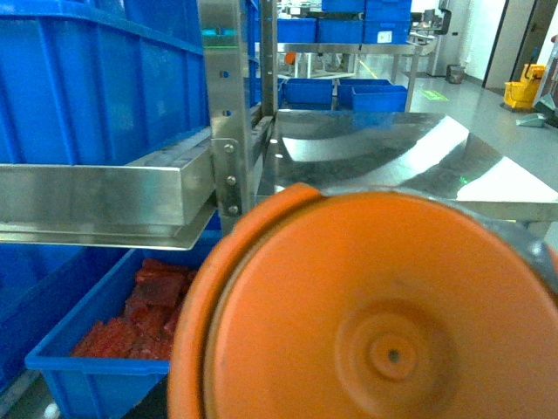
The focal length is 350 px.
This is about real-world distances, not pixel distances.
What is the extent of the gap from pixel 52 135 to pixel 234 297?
1.286ft

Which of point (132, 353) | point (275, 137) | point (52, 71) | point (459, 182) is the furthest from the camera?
point (275, 137)

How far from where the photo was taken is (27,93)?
1.172 feet

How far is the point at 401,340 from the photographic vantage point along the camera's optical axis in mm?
88

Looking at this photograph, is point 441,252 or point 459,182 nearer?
point 441,252

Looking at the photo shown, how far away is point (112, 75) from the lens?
0.39 meters

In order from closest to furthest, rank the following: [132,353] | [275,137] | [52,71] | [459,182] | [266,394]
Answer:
[266,394] → [52,71] → [459,182] → [132,353] → [275,137]

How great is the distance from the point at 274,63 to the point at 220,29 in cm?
65.6

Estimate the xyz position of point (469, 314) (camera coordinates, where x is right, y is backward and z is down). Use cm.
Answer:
(4.5, -8.5, 2.4)

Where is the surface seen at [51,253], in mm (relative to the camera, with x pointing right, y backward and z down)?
(-713, -1065, 111)

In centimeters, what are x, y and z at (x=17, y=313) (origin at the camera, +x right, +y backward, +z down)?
(-60.1, -78.3, 21.7)

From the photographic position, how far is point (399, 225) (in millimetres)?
91

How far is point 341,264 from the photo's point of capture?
0.301 ft

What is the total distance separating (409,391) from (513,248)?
0.04m

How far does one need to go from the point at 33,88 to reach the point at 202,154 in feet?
0.61

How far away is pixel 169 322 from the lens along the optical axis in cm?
84.1

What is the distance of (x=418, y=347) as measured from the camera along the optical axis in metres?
0.09

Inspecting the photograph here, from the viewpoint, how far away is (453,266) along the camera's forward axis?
8.8 centimetres

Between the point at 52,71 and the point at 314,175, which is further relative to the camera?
the point at 314,175

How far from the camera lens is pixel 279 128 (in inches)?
38.16

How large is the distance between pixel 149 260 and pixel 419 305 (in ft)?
3.48

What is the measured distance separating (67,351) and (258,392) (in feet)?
2.67
